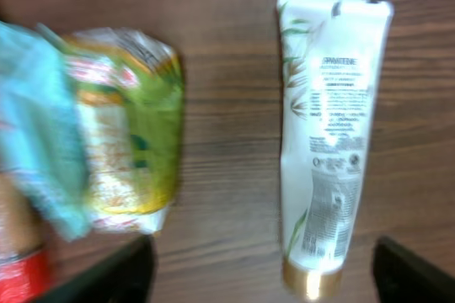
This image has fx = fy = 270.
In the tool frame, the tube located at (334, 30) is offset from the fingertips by 4.9 cm right, 6.8 cm up and 13.6 cm forward.
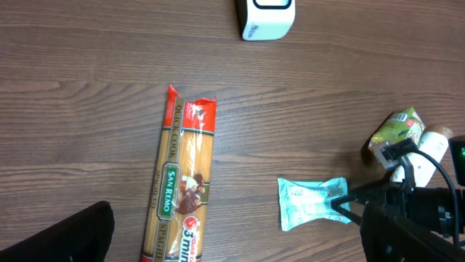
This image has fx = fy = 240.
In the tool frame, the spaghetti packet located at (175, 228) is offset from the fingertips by 8.1 cm left, 19.2 cm down and 16.4 cm forward.
